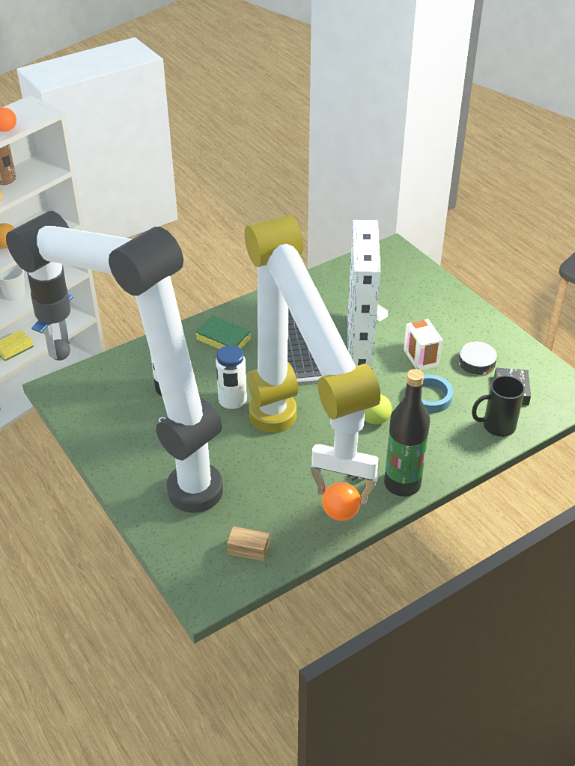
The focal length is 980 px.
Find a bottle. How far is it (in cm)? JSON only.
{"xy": [407, 440], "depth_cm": 187.6}
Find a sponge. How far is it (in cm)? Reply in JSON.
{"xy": [222, 334], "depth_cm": 231.8}
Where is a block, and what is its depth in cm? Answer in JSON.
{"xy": [248, 543], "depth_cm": 185.9}
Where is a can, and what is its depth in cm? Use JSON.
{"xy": [477, 358], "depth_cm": 224.0}
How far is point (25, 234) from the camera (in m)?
1.799
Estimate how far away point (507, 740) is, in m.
1.940
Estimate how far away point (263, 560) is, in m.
1.871
